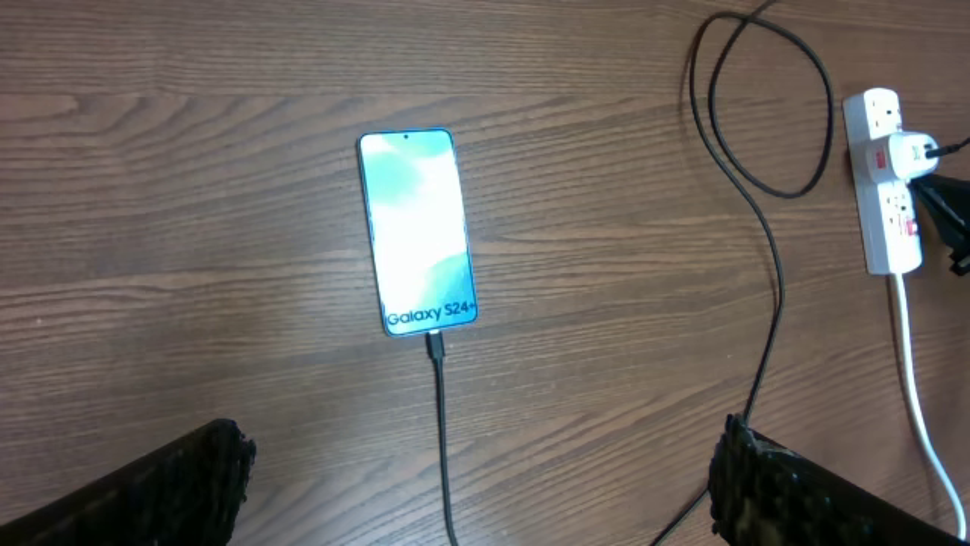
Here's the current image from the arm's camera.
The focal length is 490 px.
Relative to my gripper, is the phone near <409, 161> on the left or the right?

Left, I think.

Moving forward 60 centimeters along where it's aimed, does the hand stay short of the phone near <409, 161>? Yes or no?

No

